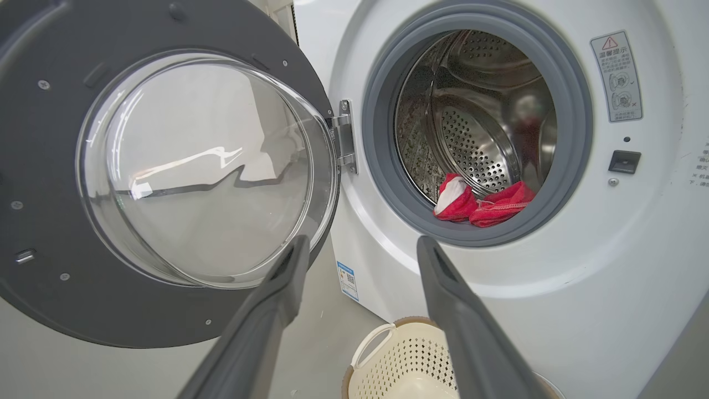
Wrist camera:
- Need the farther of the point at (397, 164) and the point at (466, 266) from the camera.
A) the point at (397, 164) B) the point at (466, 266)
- A)
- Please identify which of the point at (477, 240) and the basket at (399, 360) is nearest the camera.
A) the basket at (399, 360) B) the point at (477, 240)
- B)
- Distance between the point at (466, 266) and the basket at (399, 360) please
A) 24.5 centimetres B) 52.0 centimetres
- A)
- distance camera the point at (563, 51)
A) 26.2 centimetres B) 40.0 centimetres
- A)
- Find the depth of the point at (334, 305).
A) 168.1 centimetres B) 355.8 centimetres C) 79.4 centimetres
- C)
